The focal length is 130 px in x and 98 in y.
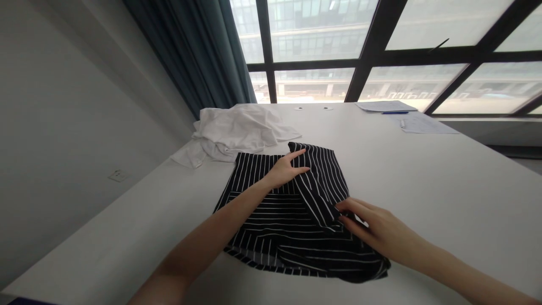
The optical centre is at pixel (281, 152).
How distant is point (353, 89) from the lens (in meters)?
1.229

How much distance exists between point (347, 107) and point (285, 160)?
0.846m

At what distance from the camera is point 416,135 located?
0.587 m

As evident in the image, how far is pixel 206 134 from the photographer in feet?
1.612

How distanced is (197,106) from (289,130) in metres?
1.147

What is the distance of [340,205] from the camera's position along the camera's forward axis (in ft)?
0.725

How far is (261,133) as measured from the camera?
579 millimetres

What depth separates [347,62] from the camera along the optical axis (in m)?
1.109

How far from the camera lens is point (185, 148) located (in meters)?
0.536

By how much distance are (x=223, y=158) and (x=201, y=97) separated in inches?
45.92

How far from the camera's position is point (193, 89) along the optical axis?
1179 millimetres

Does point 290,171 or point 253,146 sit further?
point 253,146

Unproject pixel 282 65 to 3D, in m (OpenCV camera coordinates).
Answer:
(0.009, -1.011, 1.153)

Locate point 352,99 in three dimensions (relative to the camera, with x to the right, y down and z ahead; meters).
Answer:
(0.689, -0.687, 1.298)

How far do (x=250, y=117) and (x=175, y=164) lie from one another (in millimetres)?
371

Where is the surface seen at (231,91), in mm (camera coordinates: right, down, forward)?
(-455, -735, 1194)

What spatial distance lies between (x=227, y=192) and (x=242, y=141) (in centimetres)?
25.6

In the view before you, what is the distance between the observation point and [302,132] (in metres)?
0.648

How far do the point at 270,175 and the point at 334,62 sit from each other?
55.55 inches
